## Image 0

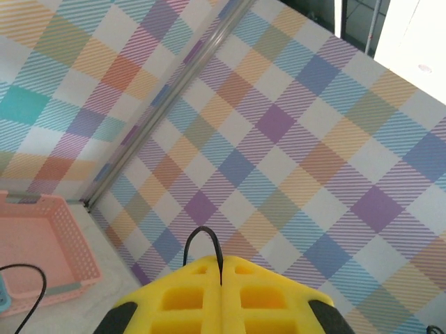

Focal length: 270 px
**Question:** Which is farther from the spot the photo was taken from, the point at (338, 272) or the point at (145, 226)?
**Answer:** the point at (145, 226)

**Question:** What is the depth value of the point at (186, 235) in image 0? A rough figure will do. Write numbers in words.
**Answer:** thirty-five inches

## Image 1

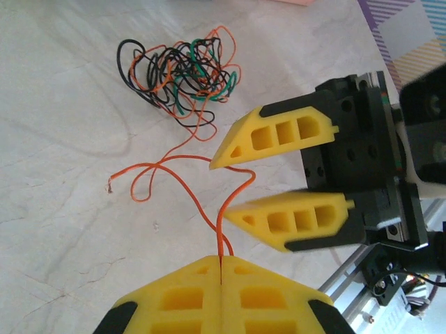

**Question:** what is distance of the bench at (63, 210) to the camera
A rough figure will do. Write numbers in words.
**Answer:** nine inches

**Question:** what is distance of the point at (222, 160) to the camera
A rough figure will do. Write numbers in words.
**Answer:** five inches

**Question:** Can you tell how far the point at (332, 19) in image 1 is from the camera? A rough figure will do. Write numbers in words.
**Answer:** twenty inches

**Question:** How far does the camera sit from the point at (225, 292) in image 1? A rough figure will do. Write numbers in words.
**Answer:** three inches

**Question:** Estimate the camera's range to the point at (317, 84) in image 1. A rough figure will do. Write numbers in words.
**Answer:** seventeen inches

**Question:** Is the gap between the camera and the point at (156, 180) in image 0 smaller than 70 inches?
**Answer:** yep

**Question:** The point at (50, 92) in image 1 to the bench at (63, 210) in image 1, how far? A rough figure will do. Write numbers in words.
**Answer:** four inches

